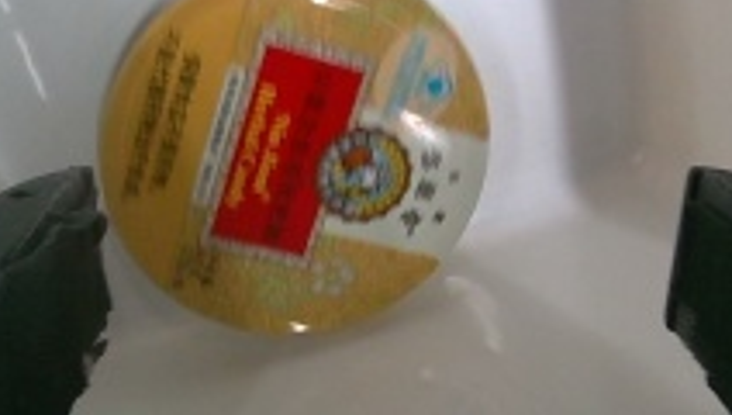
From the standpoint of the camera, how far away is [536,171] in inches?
6.72

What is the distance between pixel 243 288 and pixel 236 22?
0.163ft

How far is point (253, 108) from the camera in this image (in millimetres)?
130

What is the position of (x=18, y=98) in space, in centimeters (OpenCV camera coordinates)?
(-6.7, -2.1, 14.0)

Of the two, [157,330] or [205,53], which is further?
[157,330]

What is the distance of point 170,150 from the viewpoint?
0.13m

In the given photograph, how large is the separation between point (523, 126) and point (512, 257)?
30 mm

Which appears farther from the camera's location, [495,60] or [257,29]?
[495,60]

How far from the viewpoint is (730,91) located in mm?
172

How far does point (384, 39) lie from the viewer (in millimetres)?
131

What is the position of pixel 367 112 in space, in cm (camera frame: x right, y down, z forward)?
(0.0, -1.7, 13.5)

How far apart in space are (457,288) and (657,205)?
51 mm

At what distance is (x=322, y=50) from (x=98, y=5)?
0.04 metres

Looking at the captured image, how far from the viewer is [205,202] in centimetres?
13.4

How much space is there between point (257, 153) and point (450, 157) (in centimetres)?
3.6

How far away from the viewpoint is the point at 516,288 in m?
0.17

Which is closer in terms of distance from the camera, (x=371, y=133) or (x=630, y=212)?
(x=371, y=133)

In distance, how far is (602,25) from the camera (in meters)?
0.16

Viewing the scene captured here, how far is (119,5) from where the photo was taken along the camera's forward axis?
0.14 m

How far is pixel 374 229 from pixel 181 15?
0.05 m

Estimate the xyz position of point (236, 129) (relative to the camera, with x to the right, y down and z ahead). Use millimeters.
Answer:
(-23, -14, 131)
